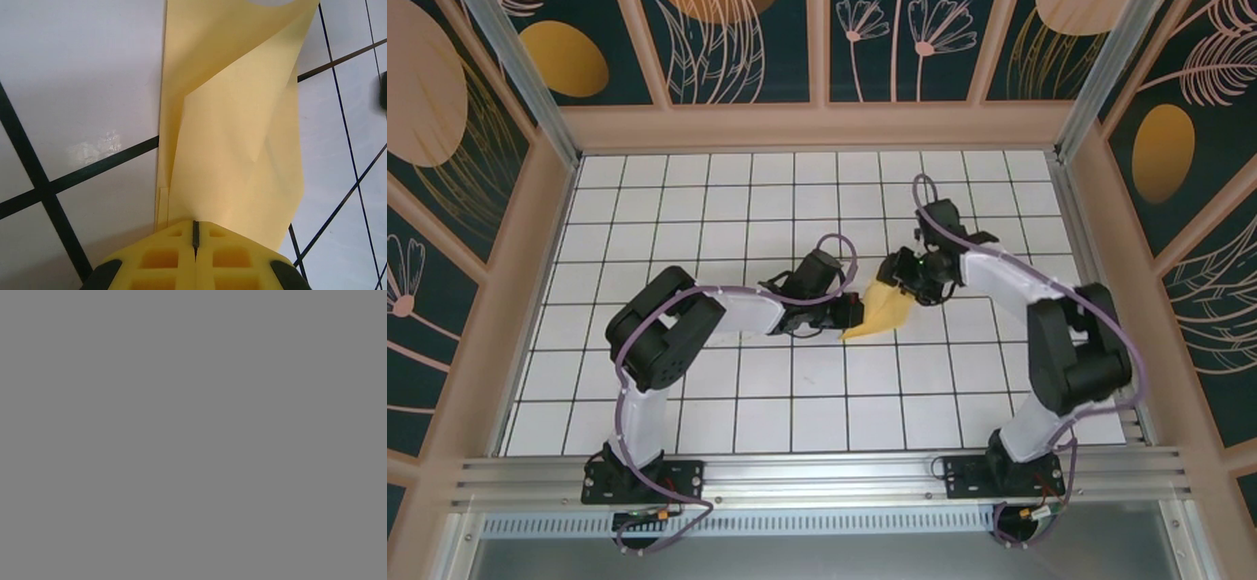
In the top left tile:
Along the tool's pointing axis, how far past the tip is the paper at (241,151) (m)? 0.031 m
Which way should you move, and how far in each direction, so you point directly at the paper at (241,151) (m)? right by 0.022 m, up by 0.020 m
